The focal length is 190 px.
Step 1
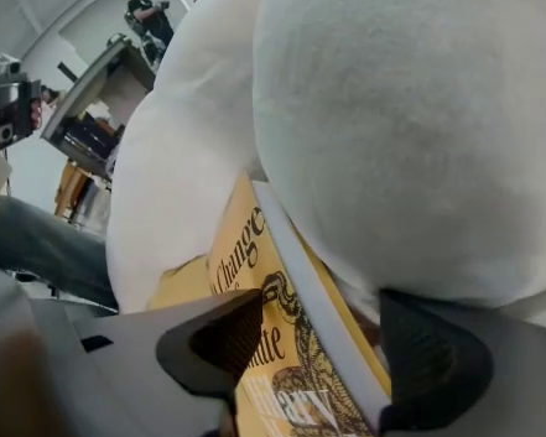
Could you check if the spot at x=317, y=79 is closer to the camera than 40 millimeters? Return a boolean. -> false
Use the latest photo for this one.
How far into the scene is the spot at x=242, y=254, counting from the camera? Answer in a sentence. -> That's 128 millimeters.
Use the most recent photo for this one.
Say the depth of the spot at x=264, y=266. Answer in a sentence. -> Its depth is about 127 millimeters.
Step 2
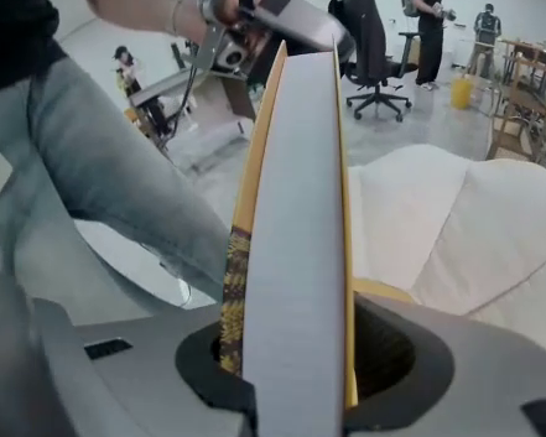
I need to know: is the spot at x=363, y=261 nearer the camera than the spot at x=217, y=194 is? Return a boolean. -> true
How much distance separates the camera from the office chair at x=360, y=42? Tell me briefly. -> Close to 878 millimeters.
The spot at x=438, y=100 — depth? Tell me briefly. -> 1368 millimeters from the camera.
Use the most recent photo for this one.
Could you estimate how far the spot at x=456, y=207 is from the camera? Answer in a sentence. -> I'd estimate 271 millimeters.
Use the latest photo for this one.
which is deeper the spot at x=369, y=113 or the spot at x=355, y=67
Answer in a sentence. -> The spot at x=369, y=113 is the farther one.
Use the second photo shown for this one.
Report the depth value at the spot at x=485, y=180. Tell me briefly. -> Around 208 millimeters.
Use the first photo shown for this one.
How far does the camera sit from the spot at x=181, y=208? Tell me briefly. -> Roughly 246 millimeters.
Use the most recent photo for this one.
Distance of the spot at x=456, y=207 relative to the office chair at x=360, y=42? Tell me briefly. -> Around 1371 millimeters, point to point.
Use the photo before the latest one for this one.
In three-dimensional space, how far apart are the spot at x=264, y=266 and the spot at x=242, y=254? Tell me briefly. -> Close to 17 millimeters.
